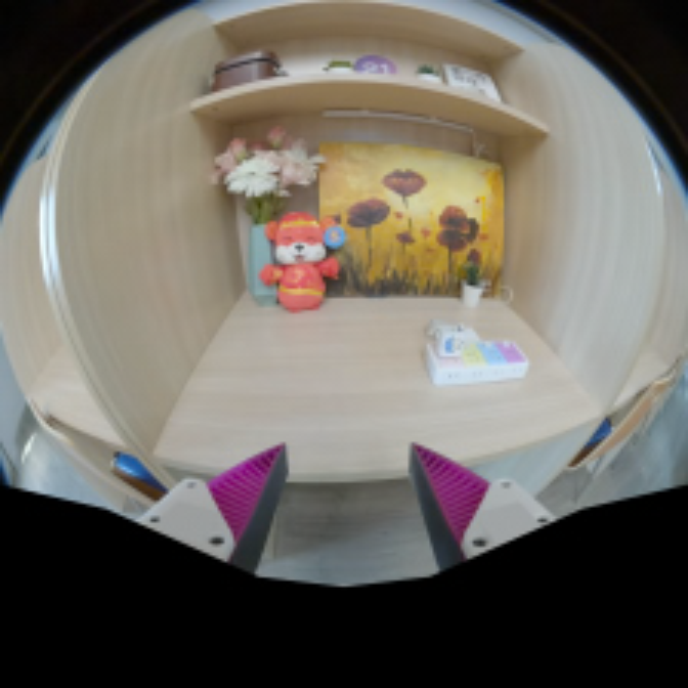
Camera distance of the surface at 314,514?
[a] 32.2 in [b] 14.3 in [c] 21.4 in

[a]

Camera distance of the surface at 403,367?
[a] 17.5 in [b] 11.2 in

[a]

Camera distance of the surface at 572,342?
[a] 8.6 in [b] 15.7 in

[b]

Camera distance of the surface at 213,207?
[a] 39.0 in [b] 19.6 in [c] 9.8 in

[b]

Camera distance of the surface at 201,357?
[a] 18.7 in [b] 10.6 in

[a]

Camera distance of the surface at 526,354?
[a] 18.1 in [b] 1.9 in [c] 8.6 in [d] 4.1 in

[a]

